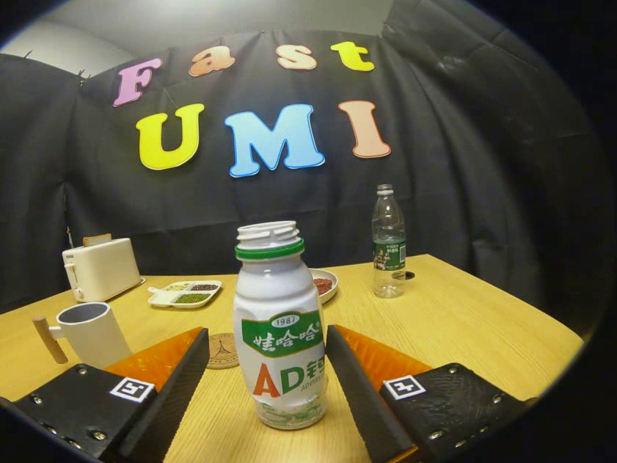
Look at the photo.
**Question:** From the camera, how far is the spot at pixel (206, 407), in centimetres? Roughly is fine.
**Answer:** 16 centimetres

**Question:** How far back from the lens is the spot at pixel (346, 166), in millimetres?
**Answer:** 878 millimetres

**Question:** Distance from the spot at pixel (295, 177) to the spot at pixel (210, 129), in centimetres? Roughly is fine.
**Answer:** 43 centimetres

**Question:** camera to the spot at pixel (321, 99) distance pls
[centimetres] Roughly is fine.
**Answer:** 86 centimetres

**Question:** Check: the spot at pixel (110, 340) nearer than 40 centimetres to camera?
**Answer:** yes

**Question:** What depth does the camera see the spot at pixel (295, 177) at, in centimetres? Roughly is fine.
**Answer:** 88 centimetres

